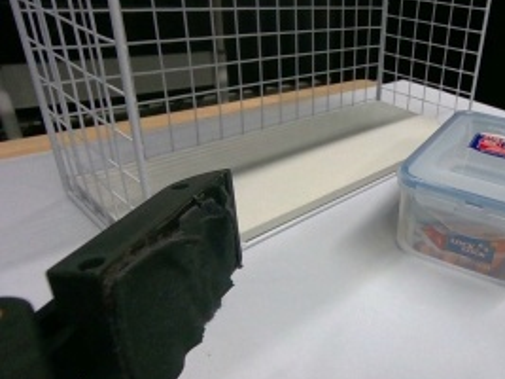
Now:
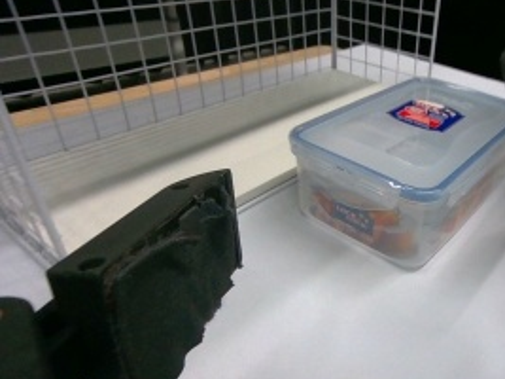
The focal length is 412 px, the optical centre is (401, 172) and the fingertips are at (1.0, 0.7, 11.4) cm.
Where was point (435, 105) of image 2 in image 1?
[502, 136]
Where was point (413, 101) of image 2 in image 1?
[480, 134]
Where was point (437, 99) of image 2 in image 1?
[497, 131]
